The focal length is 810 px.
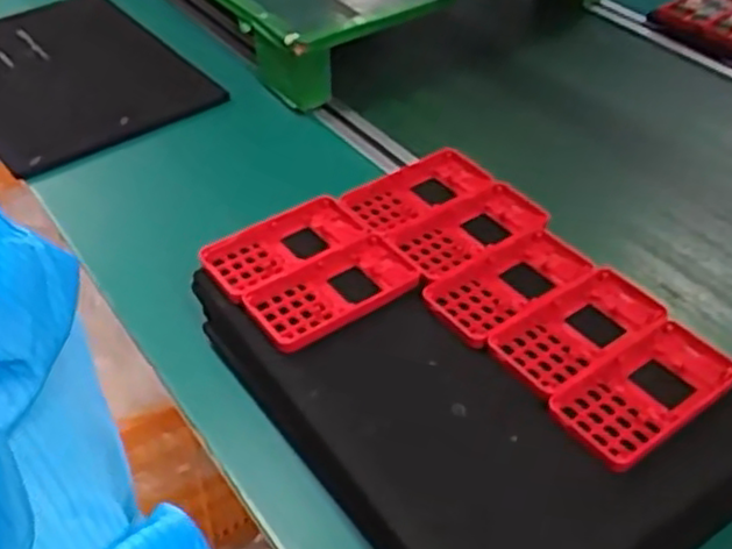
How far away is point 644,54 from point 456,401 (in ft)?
2.064

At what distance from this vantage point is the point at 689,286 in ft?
2.292

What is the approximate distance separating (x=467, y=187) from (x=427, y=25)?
17.17 inches

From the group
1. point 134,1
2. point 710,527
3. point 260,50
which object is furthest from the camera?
point 134,1

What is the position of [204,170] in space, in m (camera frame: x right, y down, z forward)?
(-0.173, -0.112, 0.862)

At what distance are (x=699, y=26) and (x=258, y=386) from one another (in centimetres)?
73.7

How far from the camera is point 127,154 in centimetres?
86.5

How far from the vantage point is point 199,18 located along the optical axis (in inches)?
41.59

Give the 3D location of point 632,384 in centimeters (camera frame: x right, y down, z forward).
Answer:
(17.4, 7.2, 53.2)

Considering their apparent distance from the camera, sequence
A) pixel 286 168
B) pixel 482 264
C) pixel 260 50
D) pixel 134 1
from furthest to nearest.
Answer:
pixel 134 1 > pixel 260 50 > pixel 286 168 > pixel 482 264

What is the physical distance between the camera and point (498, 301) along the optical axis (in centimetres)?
58.9

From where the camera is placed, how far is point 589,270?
60.0 cm

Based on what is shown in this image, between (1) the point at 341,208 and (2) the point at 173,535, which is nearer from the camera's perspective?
(2) the point at 173,535

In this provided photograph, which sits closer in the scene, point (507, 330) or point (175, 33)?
point (507, 330)

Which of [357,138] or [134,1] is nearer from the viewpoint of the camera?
[357,138]

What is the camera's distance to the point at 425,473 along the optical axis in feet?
1.604

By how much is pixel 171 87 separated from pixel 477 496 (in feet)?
2.062

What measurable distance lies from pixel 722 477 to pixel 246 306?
33.1 centimetres

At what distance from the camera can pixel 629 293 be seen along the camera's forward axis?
0.594 m

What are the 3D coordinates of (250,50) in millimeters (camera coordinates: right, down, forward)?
(-141, -273, 984)

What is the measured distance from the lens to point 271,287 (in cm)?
59.5

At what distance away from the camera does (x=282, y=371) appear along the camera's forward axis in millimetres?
551

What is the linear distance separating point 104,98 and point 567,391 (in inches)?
25.00
